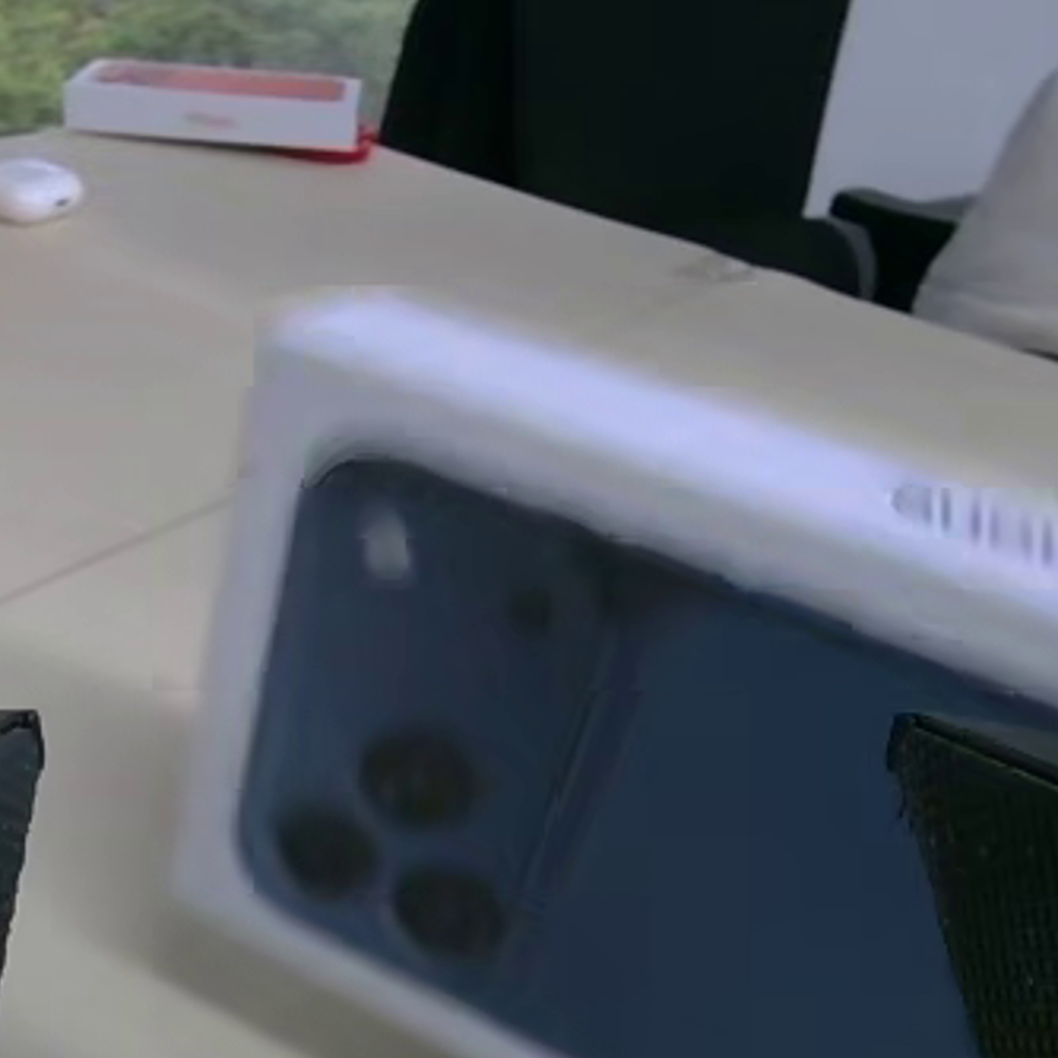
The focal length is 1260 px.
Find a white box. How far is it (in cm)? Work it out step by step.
Location: (197, 102)
Edges: (64, 93), (358, 116)
Size in pixels = sqrt((358 - 64)^2 + (116 - 93)^2) = 295 px
Real size ≈ 16.4 cm
Distance = focal length * real size / size in pixels = 1260 * 16.4 / 295 = 70.0 cm
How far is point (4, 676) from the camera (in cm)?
29.6
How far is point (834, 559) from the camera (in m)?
0.134
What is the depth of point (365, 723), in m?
0.172
